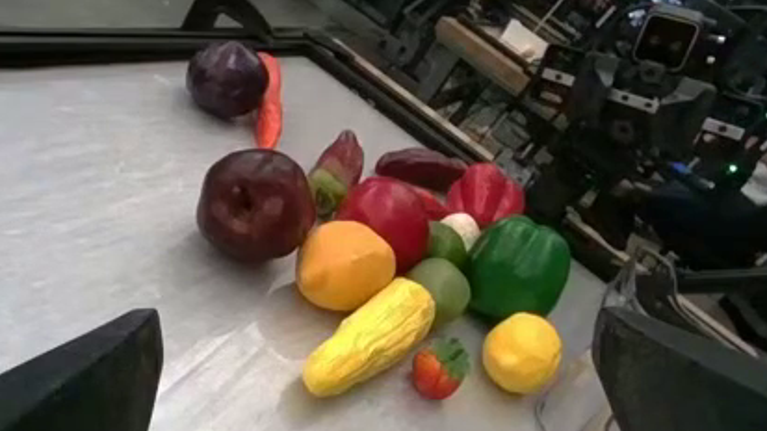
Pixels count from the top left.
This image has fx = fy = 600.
In camera terms, the target is the green pepper at pixel (517, 266): what left/right, up/down and forward/back move should the dark red apple at pixel (255, 203) make to get there? -> 178 millimetres right; 40 millimetres down; 99 millimetres forward
Does the lemon have a width larger than 90 millimetres? Return a boolean. -> False
quick one: does the dark red apple move right or left to get to the lemon? -> Right
In the photo, compared with the lemon, is the dark red apple down or up? -> Up
